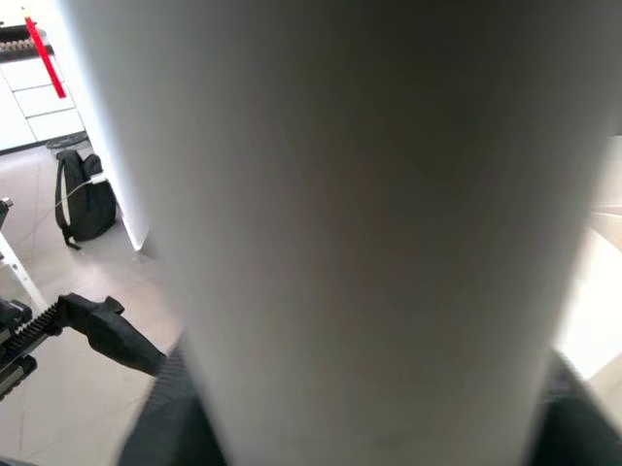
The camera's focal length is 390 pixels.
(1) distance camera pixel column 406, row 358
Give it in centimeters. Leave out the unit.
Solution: 5.9
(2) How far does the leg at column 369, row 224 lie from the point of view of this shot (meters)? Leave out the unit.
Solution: 0.051
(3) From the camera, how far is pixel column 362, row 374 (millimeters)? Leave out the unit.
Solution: 61
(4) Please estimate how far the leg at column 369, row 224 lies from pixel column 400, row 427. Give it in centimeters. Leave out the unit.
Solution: 3.8
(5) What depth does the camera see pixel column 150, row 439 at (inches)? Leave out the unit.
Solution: 2.3
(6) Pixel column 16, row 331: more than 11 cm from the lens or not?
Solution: Yes
